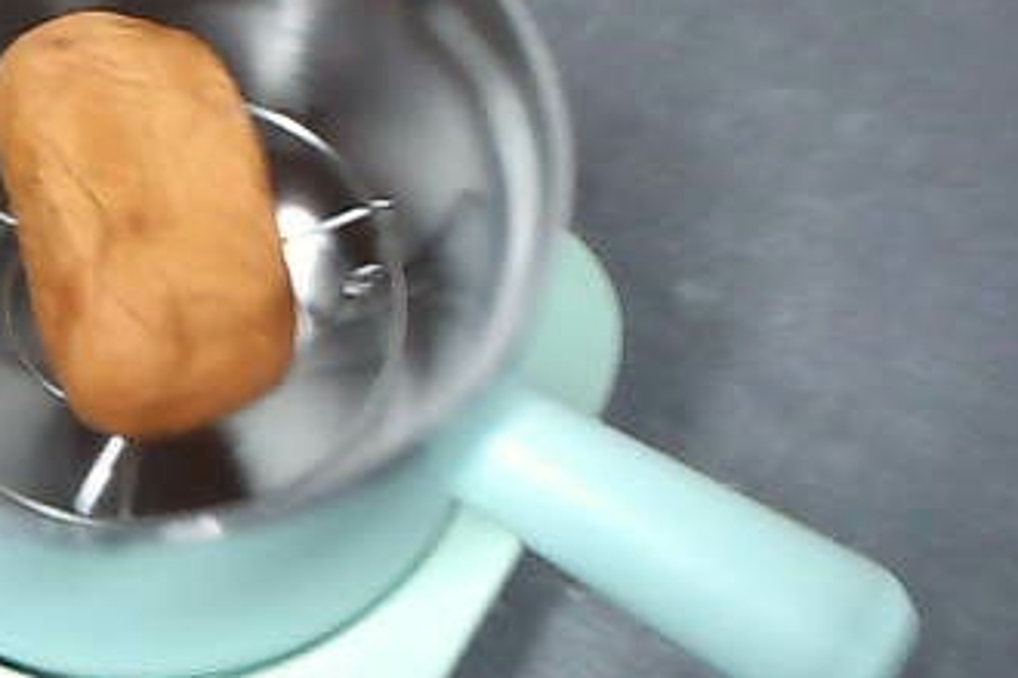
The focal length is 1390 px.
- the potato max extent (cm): 8
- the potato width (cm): 5
